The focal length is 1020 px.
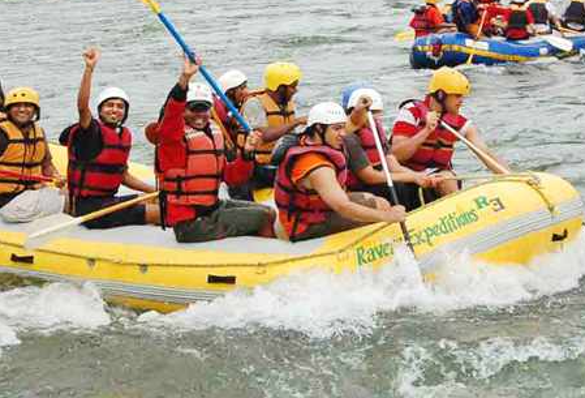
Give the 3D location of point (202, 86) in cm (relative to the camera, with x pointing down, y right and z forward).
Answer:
(-68, -55, 615)

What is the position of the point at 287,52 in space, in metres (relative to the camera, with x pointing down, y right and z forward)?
(-2.80, -0.10, 19.53)

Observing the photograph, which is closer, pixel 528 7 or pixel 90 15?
pixel 528 7

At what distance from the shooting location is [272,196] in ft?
23.7

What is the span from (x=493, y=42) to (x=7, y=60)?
31.8 feet

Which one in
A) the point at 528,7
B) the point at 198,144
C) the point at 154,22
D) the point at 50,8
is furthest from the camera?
the point at 50,8

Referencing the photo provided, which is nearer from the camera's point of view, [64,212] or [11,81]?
[64,212]

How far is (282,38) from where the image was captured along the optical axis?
21.6 m

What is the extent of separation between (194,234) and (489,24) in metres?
11.5

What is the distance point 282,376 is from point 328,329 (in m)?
0.52

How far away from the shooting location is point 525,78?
1555 centimetres

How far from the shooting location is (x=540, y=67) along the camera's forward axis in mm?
16330

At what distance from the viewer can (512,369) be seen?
19.2ft

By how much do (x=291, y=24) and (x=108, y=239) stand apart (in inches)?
719

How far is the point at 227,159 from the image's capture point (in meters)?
7.29

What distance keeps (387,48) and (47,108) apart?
746 centimetres

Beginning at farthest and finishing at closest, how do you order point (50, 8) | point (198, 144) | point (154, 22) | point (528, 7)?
point (50, 8) > point (154, 22) > point (528, 7) > point (198, 144)

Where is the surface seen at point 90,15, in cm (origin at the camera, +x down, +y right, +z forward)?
(-521, -573, 2855)

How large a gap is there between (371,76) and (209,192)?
10673 mm

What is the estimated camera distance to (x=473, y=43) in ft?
52.5

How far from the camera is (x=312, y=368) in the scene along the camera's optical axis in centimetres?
593

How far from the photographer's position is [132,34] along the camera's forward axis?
23.4 m

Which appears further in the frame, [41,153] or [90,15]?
[90,15]
